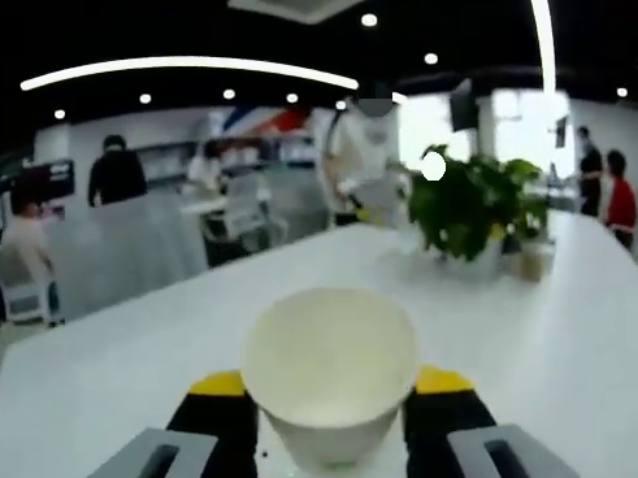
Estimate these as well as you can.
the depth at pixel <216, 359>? about 15.1 inches
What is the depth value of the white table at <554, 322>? about 13.6 inches
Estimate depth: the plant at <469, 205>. about 19.2 inches
